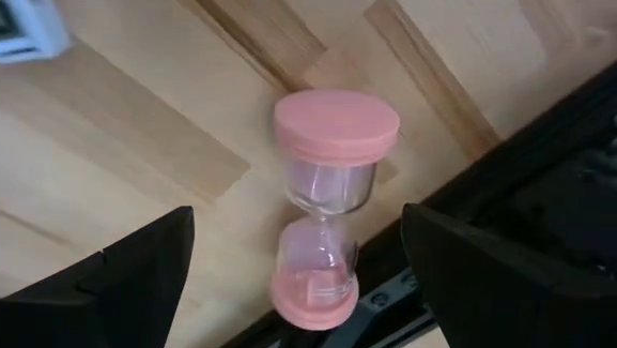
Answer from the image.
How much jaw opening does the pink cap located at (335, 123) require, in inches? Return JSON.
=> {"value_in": 1.6}
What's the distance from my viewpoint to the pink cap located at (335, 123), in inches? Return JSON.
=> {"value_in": 4.5}
